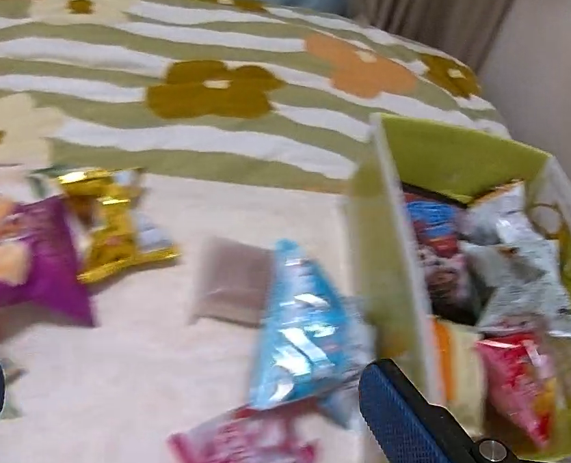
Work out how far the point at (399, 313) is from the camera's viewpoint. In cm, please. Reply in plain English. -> From the viewpoint of this photo, the point at (399, 313) is 28.6 centimeters away.
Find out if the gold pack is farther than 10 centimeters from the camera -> Yes.
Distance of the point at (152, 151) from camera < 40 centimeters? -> No.
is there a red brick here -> No.
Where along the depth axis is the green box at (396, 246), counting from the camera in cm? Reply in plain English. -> The green box at (396, 246) appears at a camera distance of 30.1 centimeters.
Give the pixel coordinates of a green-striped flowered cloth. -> (115, 48)
